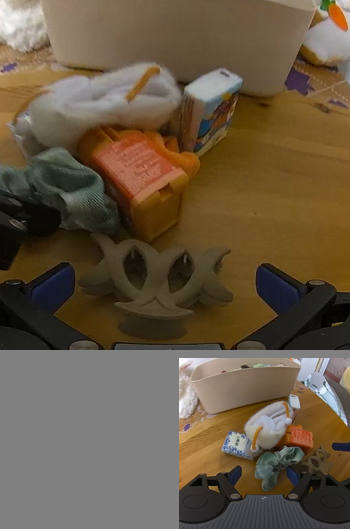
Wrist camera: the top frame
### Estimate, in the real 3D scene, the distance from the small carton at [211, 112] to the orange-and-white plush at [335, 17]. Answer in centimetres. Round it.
30cm

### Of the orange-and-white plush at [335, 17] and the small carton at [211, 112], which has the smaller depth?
The small carton

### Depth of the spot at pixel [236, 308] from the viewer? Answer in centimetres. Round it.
17cm

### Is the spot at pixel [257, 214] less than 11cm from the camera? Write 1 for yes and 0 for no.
0

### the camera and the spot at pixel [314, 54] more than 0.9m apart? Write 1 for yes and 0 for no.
0

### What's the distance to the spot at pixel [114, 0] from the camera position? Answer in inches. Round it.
9in

